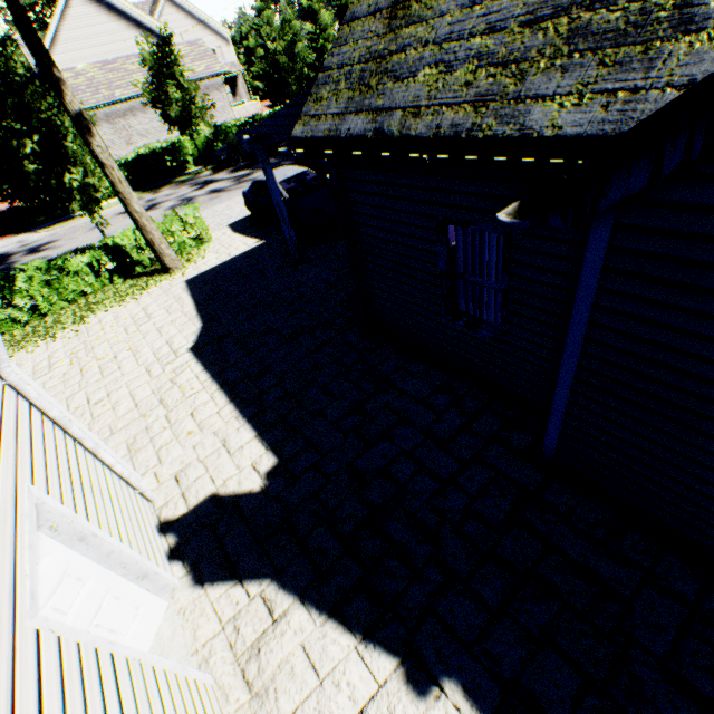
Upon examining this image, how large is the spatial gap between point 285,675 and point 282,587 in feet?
2.49

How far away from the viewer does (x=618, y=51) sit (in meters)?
2.58

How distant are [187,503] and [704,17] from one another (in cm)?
687

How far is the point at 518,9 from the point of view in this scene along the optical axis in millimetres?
3242

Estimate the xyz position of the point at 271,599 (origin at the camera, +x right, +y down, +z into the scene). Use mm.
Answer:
(-938, 2667, 3924)

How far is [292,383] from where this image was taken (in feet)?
21.4

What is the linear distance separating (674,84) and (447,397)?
4.05m

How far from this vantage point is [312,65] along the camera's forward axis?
4122 centimetres

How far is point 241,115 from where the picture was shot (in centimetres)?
3447

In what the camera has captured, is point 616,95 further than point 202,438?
No

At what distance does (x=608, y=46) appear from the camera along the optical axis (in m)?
2.63

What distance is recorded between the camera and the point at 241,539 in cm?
451

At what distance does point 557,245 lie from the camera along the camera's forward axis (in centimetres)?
346

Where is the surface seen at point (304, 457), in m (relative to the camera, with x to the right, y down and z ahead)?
(-0.78, 1.48, 5.23)

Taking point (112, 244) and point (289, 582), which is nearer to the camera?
point (289, 582)

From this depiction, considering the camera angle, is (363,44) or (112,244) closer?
(363,44)

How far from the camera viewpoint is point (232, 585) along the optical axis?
13.5 ft

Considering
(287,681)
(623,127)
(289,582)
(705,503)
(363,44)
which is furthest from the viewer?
(363,44)

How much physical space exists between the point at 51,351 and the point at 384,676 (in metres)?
10.8

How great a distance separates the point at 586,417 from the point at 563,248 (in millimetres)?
1685

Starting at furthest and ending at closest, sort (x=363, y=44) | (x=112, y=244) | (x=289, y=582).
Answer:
(x=112, y=244) → (x=363, y=44) → (x=289, y=582)

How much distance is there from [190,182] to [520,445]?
26022mm

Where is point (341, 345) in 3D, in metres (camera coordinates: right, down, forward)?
(-0.30, -0.23, 7.05)
